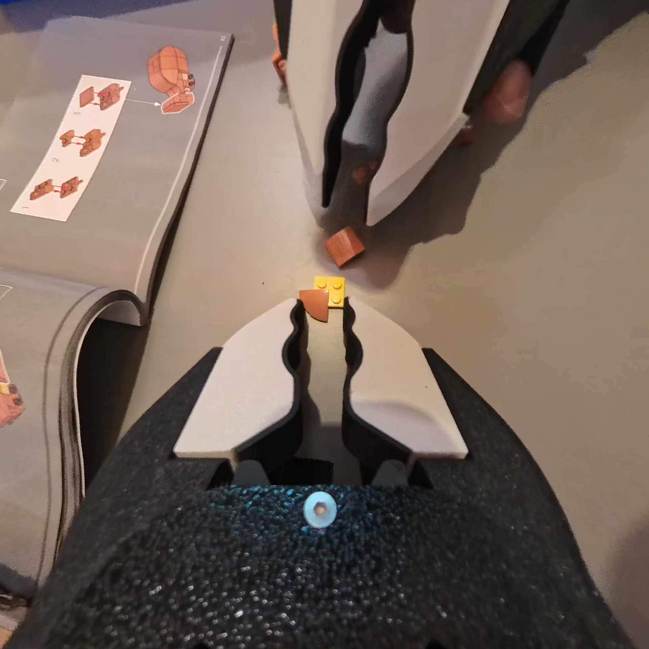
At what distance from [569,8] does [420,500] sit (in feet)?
0.989

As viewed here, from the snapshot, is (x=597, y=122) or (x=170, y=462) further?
(x=597, y=122)

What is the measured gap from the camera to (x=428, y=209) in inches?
6.10

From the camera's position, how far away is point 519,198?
0.154 meters

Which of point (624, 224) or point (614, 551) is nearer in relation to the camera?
point (614, 551)

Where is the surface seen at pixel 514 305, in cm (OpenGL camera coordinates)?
(10.0, 1.0, -14.4)

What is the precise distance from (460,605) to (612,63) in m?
0.286

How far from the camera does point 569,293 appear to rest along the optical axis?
0.144 meters

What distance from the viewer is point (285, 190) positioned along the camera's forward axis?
0.524 ft

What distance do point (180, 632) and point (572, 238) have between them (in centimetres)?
21.1

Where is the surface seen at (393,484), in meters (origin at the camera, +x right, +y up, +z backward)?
(0.014, -0.033, -0.056)

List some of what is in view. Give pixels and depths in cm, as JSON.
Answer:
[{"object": "yellow plate", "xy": [332, 291], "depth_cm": 14.4}, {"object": "grey table", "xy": [526, 316], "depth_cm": 14.3}, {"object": "brown quarter-round tile", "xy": [315, 305], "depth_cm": 14.3}]

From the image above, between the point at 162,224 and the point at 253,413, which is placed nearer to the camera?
the point at 253,413

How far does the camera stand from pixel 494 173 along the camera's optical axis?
0.157m

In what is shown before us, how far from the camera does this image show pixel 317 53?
99 millimetres

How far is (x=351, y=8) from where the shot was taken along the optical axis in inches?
3.49

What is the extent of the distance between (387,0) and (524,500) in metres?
0.177

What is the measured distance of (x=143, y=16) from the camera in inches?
7.28
